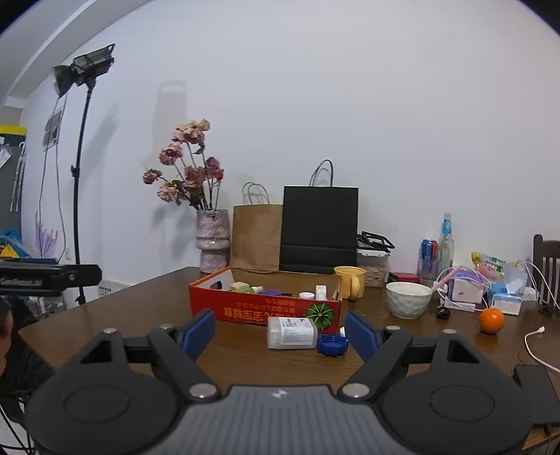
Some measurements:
which nearer point (123, 66) or point (167, 355) = Point (167, 355).
camera range gap point (145, 47) over point (368, 73) = 228 mm.
Euclidean point (318, 311)–point (123, 66) = 1783 mm.
point (398, 73) depth from viewpoint = 783 mm.
point (178, 251) z-depth = 1132 mm.
range to point (318, 311) = 493 mm.
